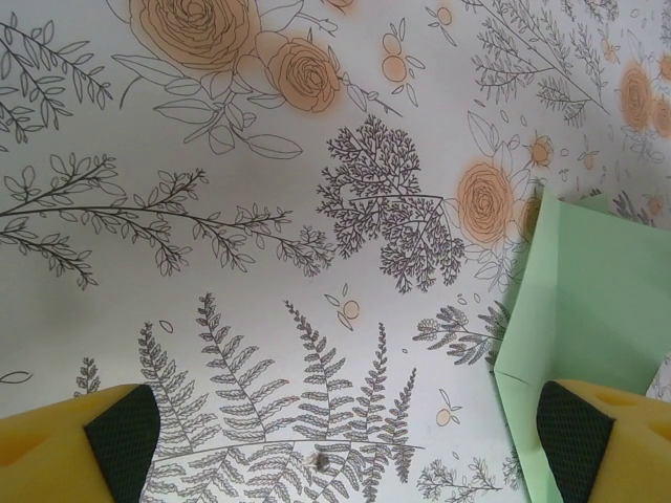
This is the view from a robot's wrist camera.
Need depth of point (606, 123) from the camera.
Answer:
About 25.9 centimeters.
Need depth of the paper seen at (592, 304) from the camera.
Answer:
About 22.6 centimeters.
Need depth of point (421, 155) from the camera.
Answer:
About 18.0 centimeters.
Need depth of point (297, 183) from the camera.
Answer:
About 14.9 centimeters.
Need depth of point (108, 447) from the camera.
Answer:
About 7.7 centimeters.
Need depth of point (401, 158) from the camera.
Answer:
About 17.4 centimeters.
